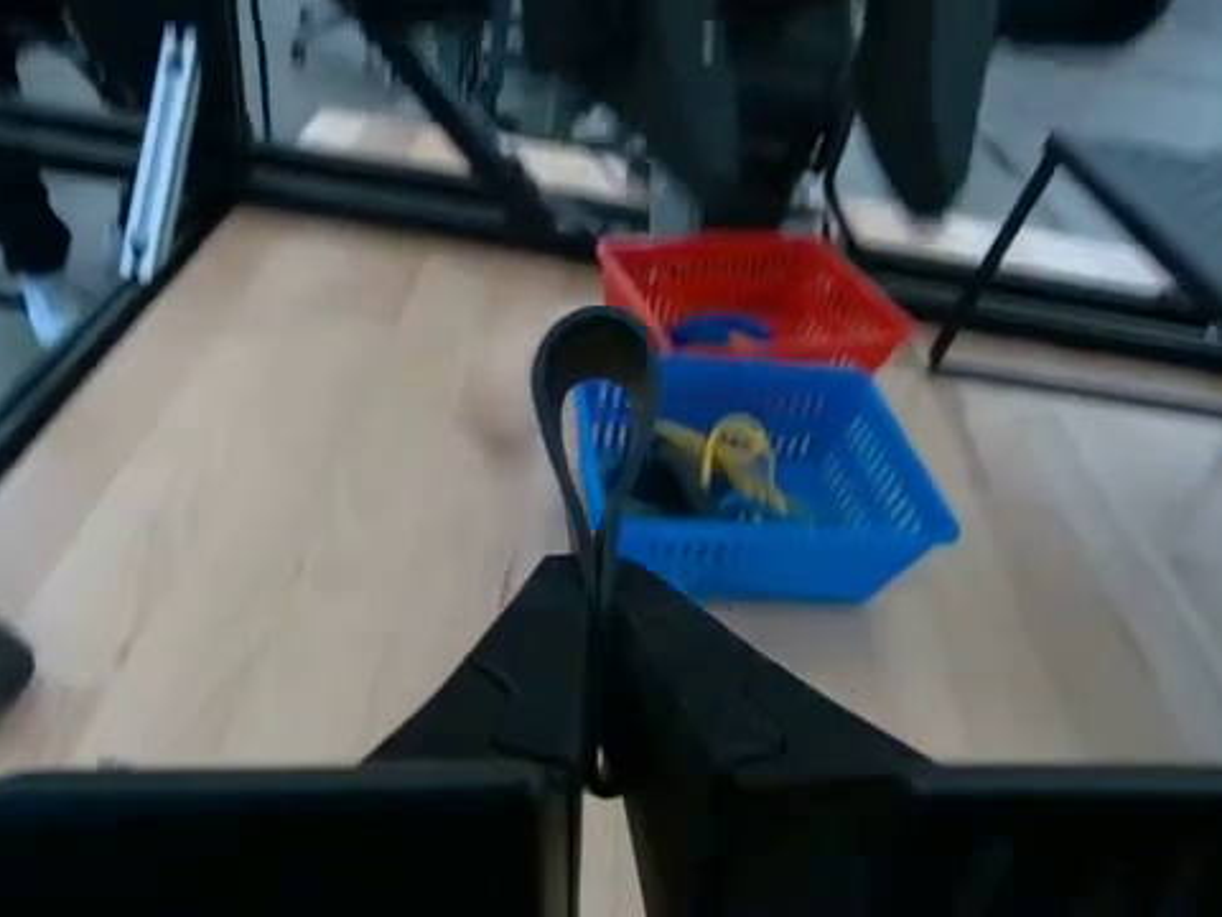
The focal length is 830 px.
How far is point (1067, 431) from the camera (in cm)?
49.6
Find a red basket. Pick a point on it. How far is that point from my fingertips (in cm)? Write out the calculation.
Where the fingertips would meet: pixel (603, 597), depth ≈ 10.9 cm
Red basket: pixel (775, 278), depth ≈ 52.7 cm
Forward = object depth − fingertip depth = 52.7 − 10.9 = 41.8 cm
Right of the fingertips ≈ 15.0 cm
Down from the fingertips ≈ -13.2 cm
Total distance = √(forward² + right² + down²) = √(41.8² + 15.0² + (-13.2)²) = 46.3 cm
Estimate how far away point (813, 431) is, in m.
0.426
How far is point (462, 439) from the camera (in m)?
0.425
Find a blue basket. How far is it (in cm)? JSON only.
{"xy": [826, 548], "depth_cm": 33.3}
